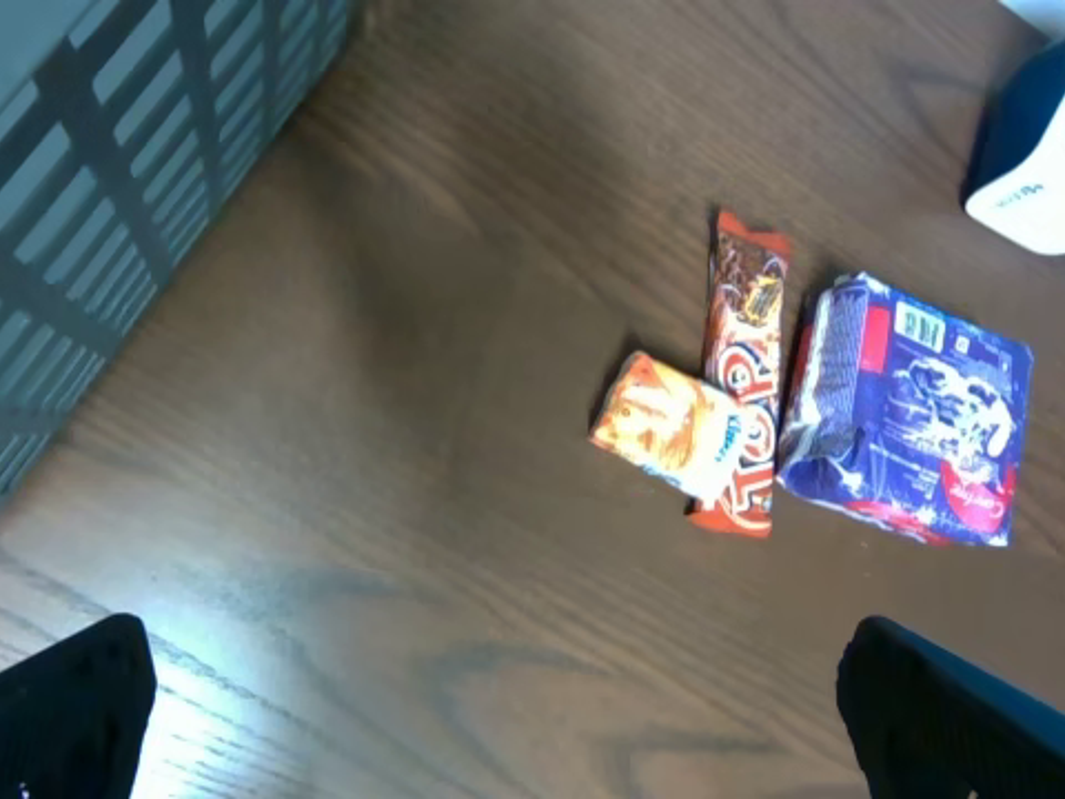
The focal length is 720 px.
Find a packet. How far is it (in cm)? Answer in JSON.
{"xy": [746, 254], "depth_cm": 40.9}
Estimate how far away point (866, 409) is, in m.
0.374
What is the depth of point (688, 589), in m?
0.401
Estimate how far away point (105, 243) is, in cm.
22.5
